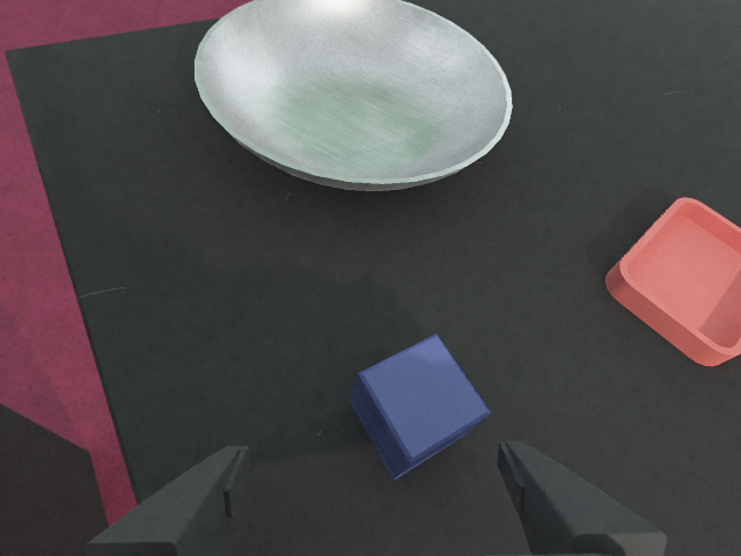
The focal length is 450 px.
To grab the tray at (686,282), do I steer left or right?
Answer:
right
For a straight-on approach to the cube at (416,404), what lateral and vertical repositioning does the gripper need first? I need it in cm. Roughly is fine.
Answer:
right: 2, then up: 2
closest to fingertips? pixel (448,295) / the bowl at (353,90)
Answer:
pixel (448,295)
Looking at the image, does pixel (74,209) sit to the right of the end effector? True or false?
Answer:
False
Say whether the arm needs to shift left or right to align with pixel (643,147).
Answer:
right
